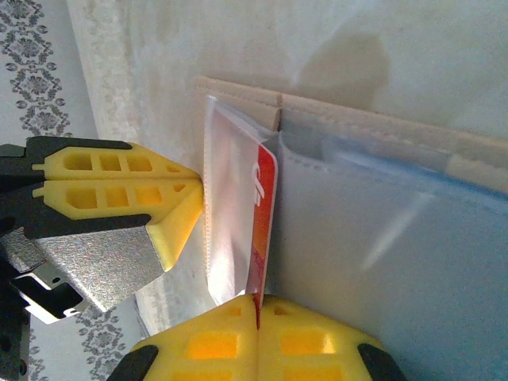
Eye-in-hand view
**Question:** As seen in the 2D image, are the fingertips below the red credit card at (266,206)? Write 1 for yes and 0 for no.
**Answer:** 1.

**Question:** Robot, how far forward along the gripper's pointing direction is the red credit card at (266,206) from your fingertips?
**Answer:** 1.0 centimeters.

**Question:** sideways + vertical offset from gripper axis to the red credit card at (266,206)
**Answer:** 0.3 centimeters to the right, 3.0 centimeters up.

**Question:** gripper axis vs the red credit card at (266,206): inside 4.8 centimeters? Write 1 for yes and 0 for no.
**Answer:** 1

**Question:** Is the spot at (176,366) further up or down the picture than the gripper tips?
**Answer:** Down.

